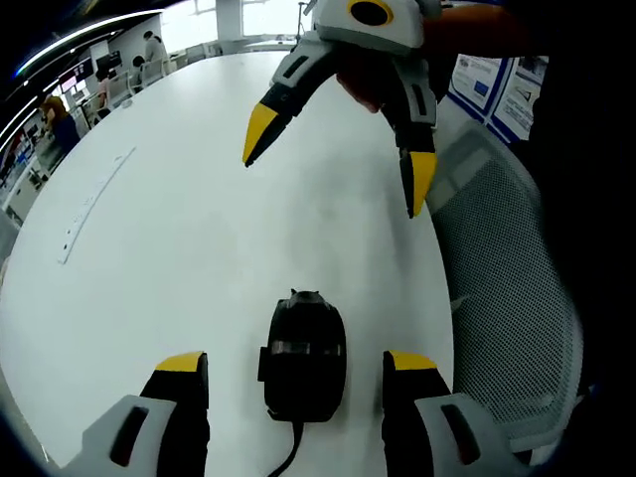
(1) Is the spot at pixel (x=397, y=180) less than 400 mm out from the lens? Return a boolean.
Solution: True
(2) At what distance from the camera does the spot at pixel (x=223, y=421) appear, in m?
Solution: It's 0.133 m away.
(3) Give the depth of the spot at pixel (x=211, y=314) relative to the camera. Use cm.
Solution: About 18.3 cm.
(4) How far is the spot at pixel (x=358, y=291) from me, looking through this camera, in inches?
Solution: Roughly 8.1 in from the viewpoint.
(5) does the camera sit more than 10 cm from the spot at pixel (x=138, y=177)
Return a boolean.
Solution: True
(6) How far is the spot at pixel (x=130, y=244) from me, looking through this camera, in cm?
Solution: 21.1 cm from the camera.
